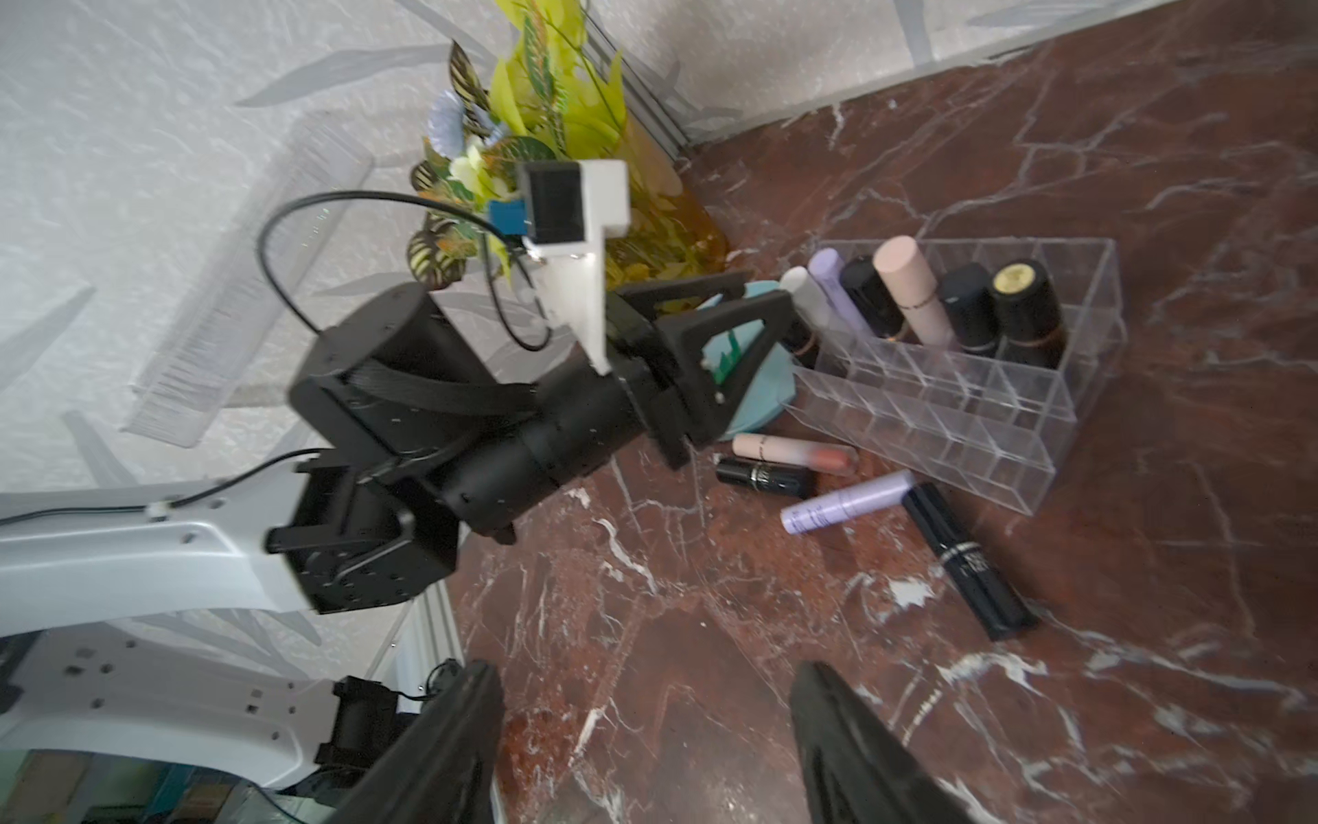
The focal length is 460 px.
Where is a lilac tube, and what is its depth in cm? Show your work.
Pixel: (844, 505)
Edges: (782, 524), (915, 482)
Apparent span = sqrt((915 - 782)^2 + (524 - 482)^2) = 139 px
Physical span: about 8.1 cm
Depth = focal length * physical span / apparent span = 460 * 8.1 / 139 = 26.8 cm
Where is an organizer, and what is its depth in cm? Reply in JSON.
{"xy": [944, 436], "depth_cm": 26.8}
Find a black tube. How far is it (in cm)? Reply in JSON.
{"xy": [990, 596], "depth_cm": 21.4}
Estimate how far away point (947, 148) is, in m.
0.355
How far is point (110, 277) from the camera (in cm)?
49.7
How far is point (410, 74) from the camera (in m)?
0.576
